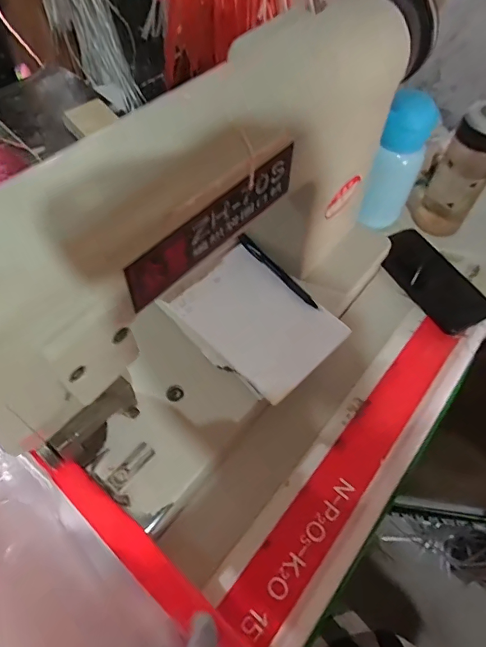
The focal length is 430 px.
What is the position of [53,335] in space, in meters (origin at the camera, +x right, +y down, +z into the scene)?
(-0.099, 0.006, 0.223)

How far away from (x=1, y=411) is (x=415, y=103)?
52.4 cm

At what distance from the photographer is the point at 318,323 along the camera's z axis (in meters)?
0.474

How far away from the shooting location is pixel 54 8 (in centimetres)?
123.5

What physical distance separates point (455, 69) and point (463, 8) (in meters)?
0.117

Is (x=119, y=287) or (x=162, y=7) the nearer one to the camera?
(x=119, y=287)

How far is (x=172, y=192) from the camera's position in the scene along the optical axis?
251 mm

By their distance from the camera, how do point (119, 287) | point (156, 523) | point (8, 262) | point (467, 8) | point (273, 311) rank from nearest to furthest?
point (8, 262) < point (119, 287) < point (156, 523) < point (273, 311) < point (467, 8)

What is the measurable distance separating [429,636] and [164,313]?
3.139 ft

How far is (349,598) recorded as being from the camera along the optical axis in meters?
0.954

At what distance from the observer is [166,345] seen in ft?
1.560

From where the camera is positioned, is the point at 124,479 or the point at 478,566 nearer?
the point at 124,479

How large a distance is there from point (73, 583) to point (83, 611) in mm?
21

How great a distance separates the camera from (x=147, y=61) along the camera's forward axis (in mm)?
1194

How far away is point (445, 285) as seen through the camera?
0.620 meters

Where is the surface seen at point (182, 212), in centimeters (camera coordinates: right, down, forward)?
(-3.6, -6.6, 25.8)

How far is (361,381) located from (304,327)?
95 mm

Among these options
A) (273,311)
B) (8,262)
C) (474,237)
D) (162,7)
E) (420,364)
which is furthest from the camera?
(162,7)

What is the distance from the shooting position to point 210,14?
2.713 feet

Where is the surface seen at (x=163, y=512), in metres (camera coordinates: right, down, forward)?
(-0.069, 0.164, 0.372)

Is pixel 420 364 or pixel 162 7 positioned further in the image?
pixel 162 7

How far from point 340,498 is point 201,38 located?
0.873 meters

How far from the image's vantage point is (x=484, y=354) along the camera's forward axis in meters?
0.879
